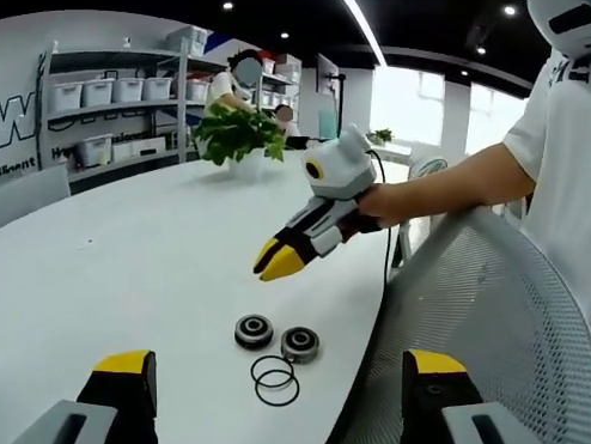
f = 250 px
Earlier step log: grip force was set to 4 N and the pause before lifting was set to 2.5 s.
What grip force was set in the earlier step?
The grip force was set to 4 N.
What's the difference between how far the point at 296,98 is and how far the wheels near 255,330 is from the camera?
469.0cm.
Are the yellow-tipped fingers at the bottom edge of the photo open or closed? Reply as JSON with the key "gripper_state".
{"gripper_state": "open"}
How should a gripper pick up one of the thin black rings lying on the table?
Pinch the ring's thin edge gently with the fingertips close to the tabletop, then lift it slowly.
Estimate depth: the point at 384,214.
30.3cm.
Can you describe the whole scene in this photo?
A white table in a bright workspace holds two round, bearing-like parts, two thin black rings and a leafy green plant. On the right, a person holds a white and black gripper with yellow tips over the table. Shelves with white bins line the wall behind, where other people can be seen near the far side of the table.
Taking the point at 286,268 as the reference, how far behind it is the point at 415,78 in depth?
440.8cm.
